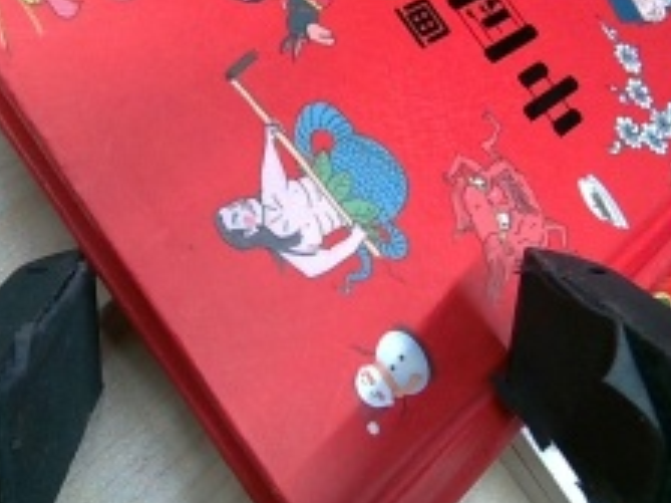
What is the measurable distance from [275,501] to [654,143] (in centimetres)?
10.1

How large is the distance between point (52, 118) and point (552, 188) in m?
0.08

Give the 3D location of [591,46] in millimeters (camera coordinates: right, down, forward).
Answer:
(49, -40, 135)

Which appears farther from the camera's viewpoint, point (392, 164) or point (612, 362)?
point (392, 164)

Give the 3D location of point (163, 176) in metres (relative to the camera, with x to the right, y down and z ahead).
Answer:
(-0.022, -0.010, 0.082)

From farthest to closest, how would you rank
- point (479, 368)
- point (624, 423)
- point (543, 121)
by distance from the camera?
point (543, 121)
point (479, 368)
point (624, 423)

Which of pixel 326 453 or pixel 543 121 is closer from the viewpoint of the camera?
pixel 326 453

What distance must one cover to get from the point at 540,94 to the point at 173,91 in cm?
6.7

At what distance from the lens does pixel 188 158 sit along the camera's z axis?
3.31 inches

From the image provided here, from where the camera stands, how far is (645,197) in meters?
0.12

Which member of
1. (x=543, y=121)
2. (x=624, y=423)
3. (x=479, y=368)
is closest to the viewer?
(x=624, y=423)

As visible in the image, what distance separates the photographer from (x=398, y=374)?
0.09m

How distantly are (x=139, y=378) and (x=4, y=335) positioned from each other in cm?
3.5

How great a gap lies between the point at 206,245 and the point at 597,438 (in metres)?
0.05

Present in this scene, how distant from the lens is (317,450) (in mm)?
80

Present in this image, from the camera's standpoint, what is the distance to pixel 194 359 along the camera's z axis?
0.08 m

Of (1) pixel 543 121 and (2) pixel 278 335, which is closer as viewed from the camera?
(2) pixel 278 335

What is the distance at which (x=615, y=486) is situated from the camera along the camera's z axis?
0.07 meters

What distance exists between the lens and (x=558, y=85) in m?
0.12

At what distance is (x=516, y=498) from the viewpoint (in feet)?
0.42

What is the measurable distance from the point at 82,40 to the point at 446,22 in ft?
0.20

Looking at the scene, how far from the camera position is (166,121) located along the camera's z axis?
8.4cm

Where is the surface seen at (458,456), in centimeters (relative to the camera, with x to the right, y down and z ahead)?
(1.6, 2.7, 8.9)
